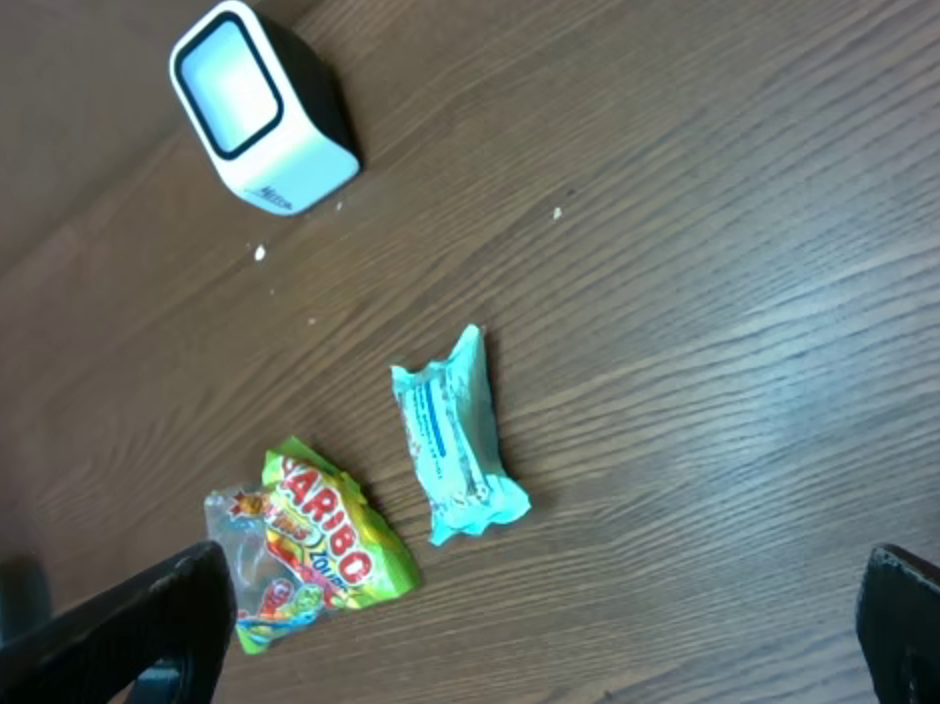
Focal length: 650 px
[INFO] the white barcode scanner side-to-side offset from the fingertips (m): left by 0.20
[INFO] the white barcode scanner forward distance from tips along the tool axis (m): 0.40
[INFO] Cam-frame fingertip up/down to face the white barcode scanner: up
